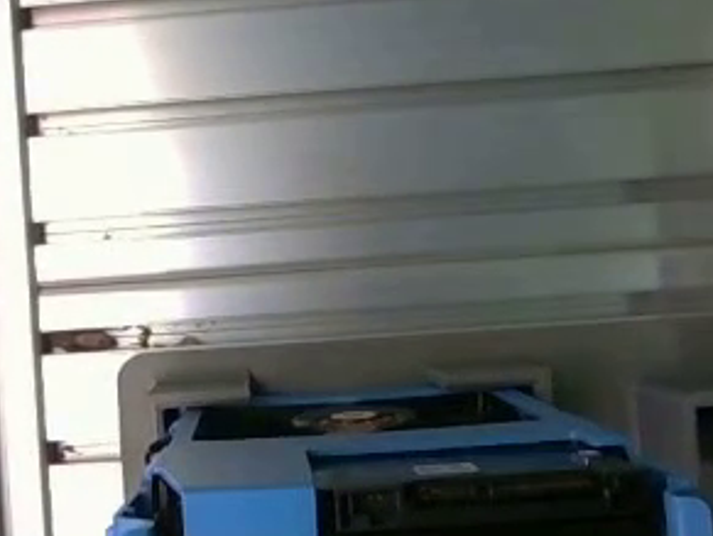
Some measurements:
[request] What's the range from the camera to the spot at pixel (226, 255) in inches?
[reply] 13.7
[request] How far off is the spot at pixel (488, 346) from whoever took this picture in inches?
[reply] 13.9
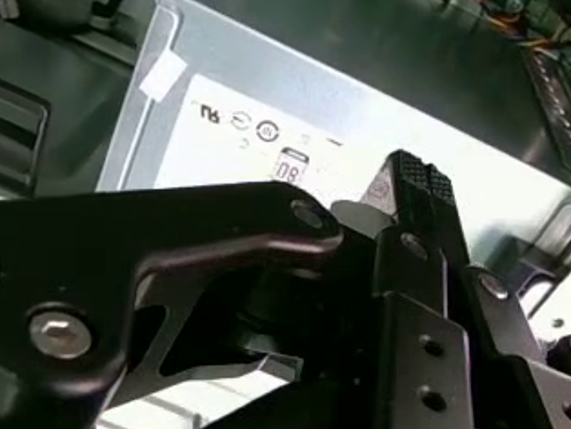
[request] What's the range from the camera to the spot at pixel (479, 126) in inches?
[reply] 8.4
[request] How far off is the spot at pixel (566, 311) from whoever took this picture in inches?
[reply] 8.3
